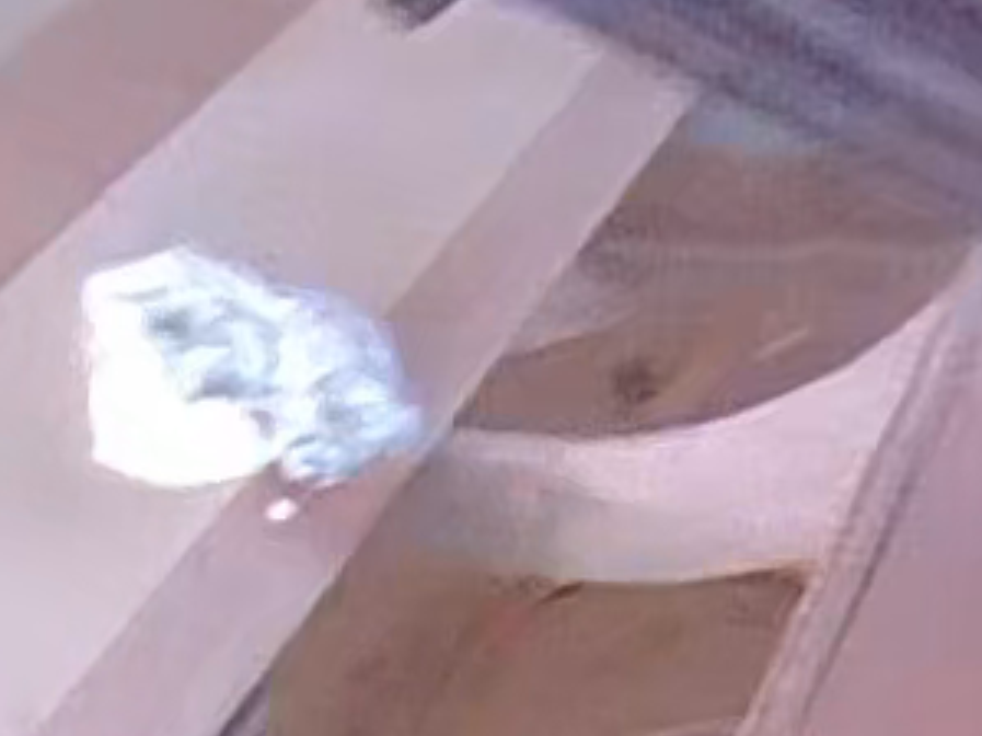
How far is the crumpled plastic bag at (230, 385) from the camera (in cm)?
79.0
